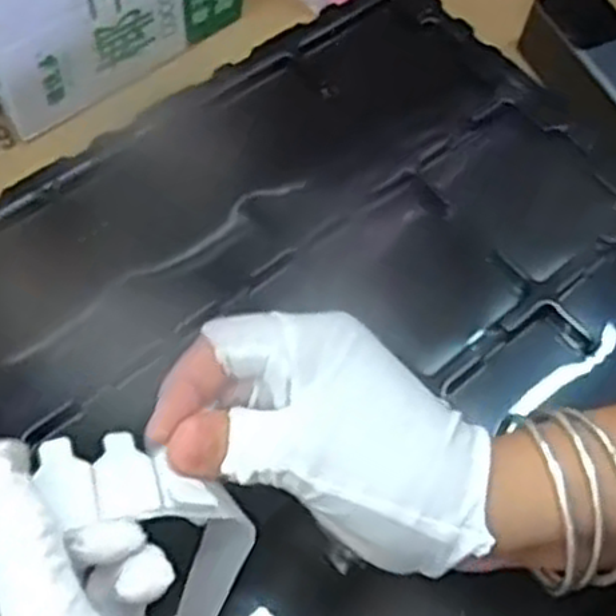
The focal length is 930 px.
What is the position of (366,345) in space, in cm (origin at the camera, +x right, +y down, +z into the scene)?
(2.1, 1.3, 33.5)

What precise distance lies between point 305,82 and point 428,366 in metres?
0.18

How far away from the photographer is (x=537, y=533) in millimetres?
327

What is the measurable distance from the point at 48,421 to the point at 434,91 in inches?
11.12

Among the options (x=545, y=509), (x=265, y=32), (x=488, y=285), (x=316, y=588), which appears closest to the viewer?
(x=545, y=509)

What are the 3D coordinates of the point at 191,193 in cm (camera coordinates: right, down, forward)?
(-6.2, -6.2, 49.4)

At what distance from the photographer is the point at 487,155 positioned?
0.51m

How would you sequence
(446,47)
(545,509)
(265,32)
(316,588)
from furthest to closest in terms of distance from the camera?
(265,32) → (446,47) → (316,588) → (545,509)

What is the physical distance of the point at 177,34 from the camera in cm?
61.0

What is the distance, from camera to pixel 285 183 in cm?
49.9

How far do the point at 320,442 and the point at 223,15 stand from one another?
0.41 metres

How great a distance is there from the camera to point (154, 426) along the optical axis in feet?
1.06

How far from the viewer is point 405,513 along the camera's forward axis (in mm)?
311

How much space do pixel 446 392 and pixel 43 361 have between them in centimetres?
19.5

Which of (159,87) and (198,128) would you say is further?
(159,87)

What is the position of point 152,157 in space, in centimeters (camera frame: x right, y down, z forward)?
(-8.3, -8.2, 49.8)

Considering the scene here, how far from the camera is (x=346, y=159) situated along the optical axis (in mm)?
510

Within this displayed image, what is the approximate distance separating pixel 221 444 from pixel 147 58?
1.169 ft

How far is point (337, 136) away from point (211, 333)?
0.22 meters

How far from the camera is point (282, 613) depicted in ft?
1.40

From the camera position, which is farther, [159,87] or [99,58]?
[159,87]

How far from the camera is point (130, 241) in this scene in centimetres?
48.3

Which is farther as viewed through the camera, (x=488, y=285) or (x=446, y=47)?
(x=446, y=47)
